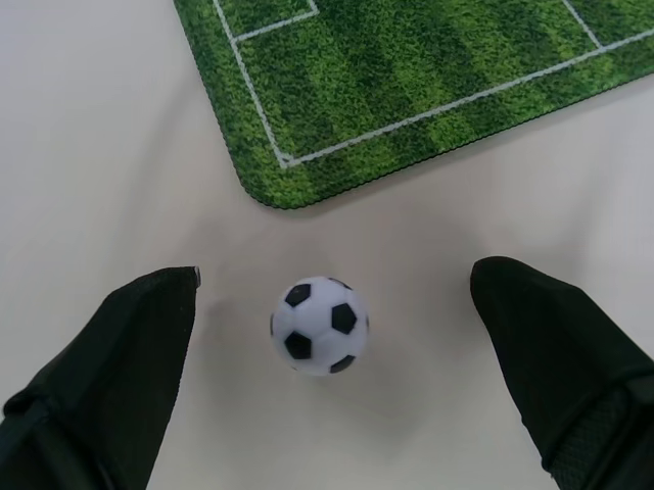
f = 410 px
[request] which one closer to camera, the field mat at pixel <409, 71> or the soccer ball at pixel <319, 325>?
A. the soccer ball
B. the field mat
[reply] A. the soccer ball
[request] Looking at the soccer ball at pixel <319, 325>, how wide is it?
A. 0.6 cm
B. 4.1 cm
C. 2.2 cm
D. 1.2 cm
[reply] C. 2.2 cm
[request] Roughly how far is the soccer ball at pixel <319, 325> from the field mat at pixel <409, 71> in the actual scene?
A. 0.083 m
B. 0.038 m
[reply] A. 0.083 m
